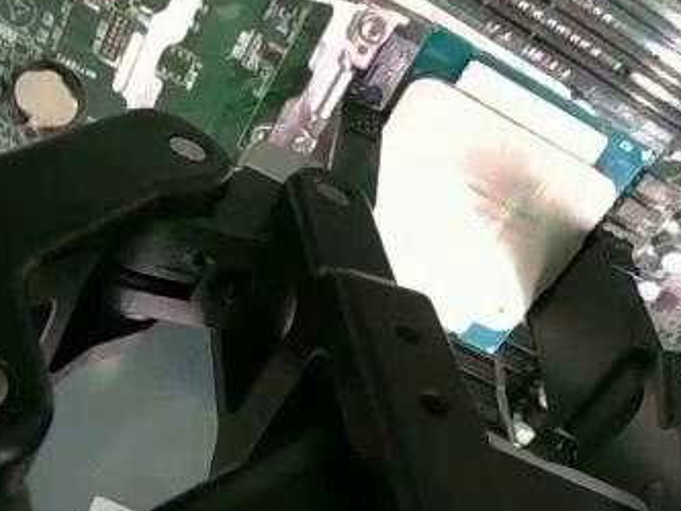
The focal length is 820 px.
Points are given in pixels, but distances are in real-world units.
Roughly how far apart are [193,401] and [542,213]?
0.15 metres

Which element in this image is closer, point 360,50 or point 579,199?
point 579,199

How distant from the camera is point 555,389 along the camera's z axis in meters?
0.14

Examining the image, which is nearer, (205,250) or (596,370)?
(205,250)

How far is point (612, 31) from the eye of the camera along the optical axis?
0.24 metres

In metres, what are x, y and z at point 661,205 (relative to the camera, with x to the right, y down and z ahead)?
(0.108, -0.017, 0.264)

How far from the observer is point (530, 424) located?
11.75 inches

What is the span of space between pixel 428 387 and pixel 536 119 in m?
0.07

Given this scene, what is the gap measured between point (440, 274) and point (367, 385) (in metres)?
0.08

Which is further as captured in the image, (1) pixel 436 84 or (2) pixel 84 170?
(1) pixel 436 84

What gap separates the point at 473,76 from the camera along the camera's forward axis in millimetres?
134

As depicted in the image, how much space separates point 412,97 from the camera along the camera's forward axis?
0.13 meters

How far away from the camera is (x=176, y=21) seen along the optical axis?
20.4 cm

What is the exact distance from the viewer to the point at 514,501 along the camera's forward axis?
7.0 cm

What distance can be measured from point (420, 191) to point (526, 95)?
0.97 inches

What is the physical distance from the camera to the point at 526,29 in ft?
0.79

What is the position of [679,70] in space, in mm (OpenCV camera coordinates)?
(104, -57, 240)

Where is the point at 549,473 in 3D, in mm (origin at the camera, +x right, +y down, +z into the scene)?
(23, 24, 86)

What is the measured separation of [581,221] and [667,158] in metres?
0.13

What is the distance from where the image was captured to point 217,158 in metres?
0.11

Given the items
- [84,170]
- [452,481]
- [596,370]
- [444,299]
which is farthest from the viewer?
[444,299]

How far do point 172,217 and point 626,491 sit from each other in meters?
0.07

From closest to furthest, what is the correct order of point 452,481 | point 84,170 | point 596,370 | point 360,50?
point 452,481 → point 84,170 → point 596,370 → point 360,50
